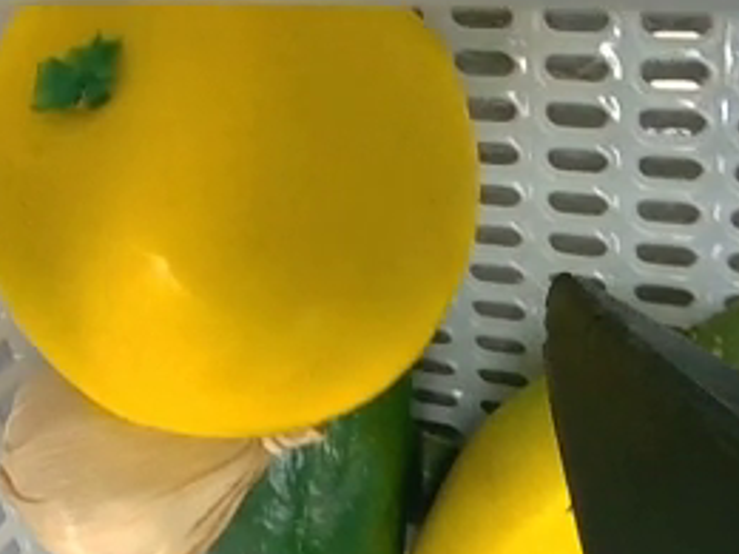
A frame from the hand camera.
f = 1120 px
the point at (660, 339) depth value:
0.12 metres
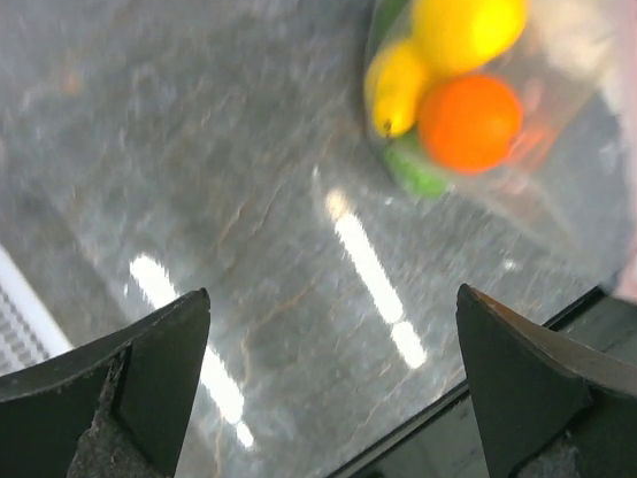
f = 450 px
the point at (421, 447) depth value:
0.48 metres
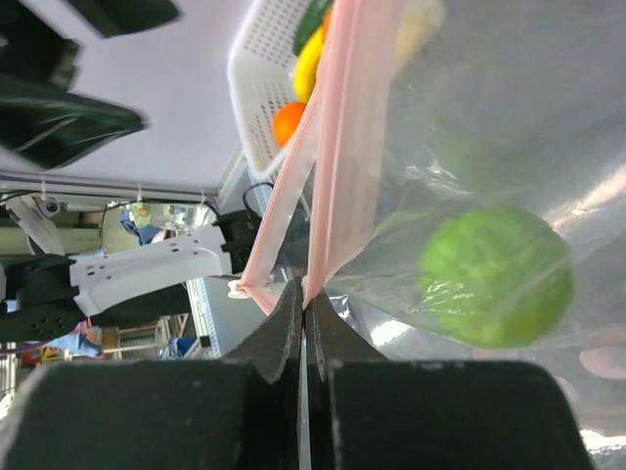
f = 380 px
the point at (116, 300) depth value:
0.48 metres
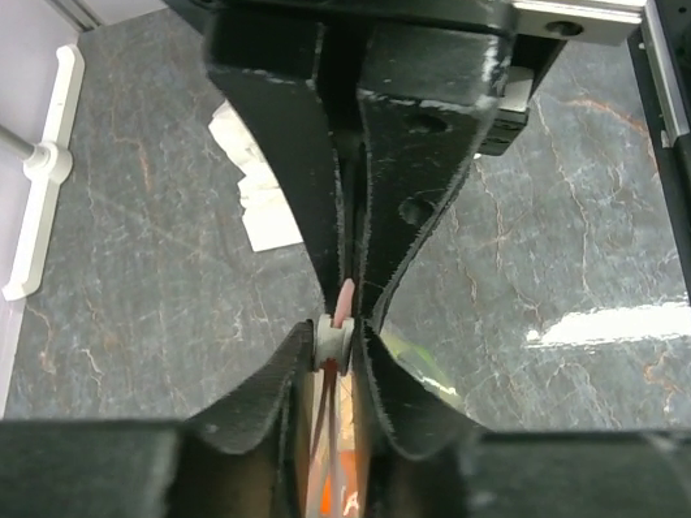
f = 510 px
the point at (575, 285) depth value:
0.43 metres
